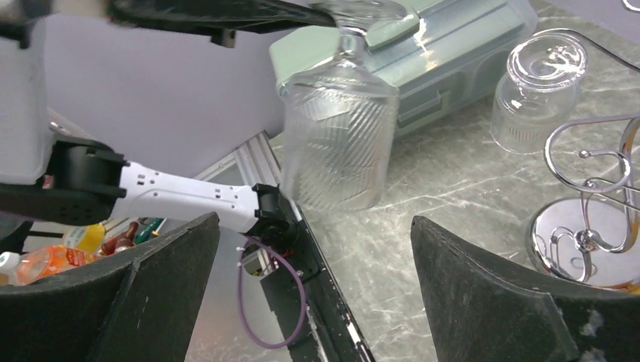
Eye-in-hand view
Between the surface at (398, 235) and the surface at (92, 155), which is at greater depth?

surface at (398, 235)

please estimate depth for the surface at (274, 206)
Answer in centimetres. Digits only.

53.9

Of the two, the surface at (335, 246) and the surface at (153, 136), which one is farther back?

surface at (153, 136)

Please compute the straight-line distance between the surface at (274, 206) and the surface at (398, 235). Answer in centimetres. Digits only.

22.5

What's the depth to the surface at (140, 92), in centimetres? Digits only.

62.8

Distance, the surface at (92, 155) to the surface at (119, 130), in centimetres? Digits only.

33.3

